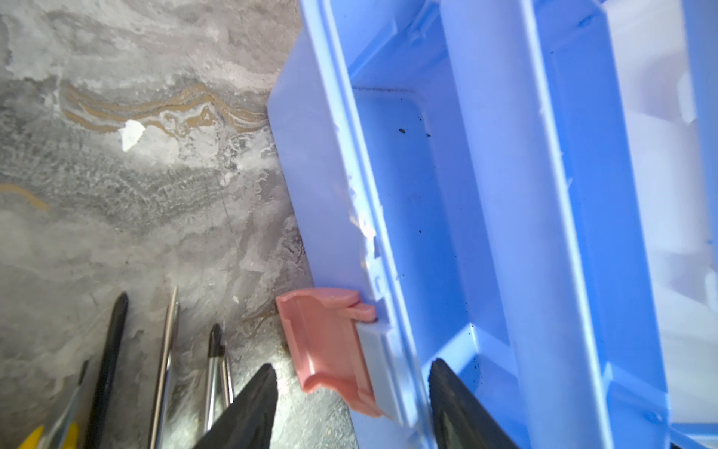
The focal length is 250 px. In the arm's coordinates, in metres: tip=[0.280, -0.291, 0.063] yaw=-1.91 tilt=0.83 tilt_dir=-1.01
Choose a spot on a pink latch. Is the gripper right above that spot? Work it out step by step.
Pink latch: at (315, 351)
Where the gripper would land: (350, 377)
Offset right in the picture ≈ 0.002 m
Offset up in the picture ≈ 0.000 m
Picture right, in the arm's axes = (cos(yaw), sin(yaw)) = (cos(-1.91), sin(-1.91)) = (-0.333, -0.943)
Picture up, in the arm's axes = (-sin(yaw), cos(yaw)) = (0.943, -0.333)
Move = offset right × picture right + offset up × picture up = 0.002 × (-0.333, -0.943) + 0.000 × (0.943, -0.333) = (-0.001, -0.002) m
Goal = tip + move = (0.280, -0.291) + (-0.001, -0.002) = (0.279, -0.293) m
Distance to move = √((-0.001)² + (-0.002)²) = 0.002 m
Lined up (within 0.02 m)? 0.002 < 0.02, so yes
